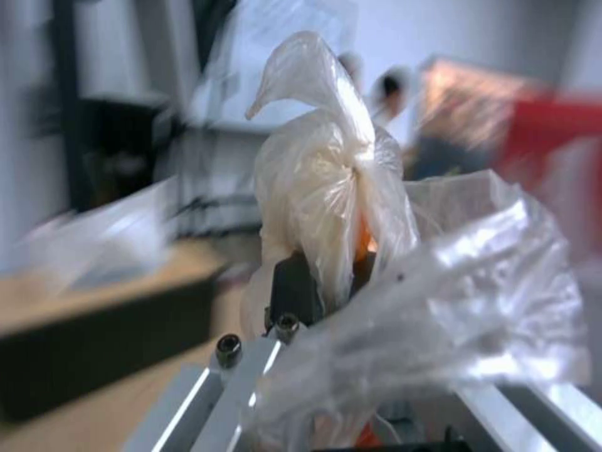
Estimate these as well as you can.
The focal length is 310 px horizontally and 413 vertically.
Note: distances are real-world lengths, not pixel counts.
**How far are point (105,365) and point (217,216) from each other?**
237.8 centimeters

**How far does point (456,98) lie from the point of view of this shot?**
143.6 centimeters

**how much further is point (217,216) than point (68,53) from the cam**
220.8 centimeters

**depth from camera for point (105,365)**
30.3 centimeters

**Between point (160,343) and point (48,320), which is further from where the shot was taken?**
Point (160,343)

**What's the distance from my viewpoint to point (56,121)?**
43.8 centimeters

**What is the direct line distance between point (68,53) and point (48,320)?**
29.5 centimeters

